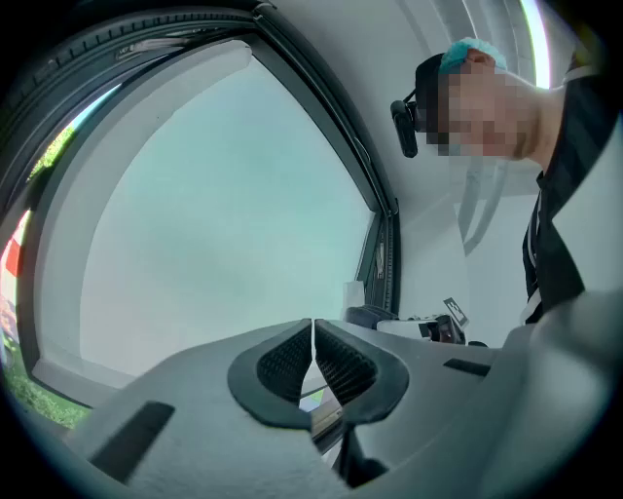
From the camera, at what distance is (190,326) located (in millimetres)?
188

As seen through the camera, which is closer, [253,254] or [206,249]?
[206,249]

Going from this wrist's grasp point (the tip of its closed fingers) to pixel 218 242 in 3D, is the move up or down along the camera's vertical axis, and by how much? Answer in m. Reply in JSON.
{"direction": "up", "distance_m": 0.065}

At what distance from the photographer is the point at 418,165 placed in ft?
1.58

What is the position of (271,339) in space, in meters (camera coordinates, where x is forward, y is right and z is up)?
(0.073, -0.023, -0.051)

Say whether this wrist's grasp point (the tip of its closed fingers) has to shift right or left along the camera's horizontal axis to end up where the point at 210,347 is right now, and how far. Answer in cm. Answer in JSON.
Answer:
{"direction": "left", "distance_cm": 6.1}

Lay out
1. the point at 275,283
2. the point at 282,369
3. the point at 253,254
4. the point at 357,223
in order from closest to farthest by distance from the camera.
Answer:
the point at 282,369, the point at 253,254, the point at 275,283, the point at 357,223

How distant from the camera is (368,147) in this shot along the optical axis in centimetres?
38.8

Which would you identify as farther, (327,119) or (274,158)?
(327,119)

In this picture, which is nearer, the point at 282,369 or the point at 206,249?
the point at 282,369

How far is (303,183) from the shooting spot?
1.159 feet

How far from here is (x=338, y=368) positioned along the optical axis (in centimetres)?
7.6

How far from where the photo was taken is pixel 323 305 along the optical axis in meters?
0.45

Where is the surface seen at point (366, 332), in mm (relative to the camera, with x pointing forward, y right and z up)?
(80, 33, -51)

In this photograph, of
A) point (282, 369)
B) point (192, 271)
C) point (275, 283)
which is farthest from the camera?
point (275, 283)

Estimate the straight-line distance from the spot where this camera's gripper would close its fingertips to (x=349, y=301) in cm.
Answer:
46.2

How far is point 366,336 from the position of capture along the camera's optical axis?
0.07m

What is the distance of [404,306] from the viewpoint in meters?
0.49

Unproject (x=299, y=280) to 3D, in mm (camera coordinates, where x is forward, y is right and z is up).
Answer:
(365, -32, -79)

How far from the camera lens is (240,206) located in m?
0.25

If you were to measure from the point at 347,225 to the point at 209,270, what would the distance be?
0.44 m

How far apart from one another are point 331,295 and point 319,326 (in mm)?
395

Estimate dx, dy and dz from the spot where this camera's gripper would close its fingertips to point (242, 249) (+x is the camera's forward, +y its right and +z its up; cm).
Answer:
(14.8, -13.6, 5.1)

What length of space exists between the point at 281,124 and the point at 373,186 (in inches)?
15.37

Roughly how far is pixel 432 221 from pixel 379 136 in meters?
0.43

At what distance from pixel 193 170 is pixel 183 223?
0.09 meters

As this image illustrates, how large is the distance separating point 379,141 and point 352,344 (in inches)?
24.47
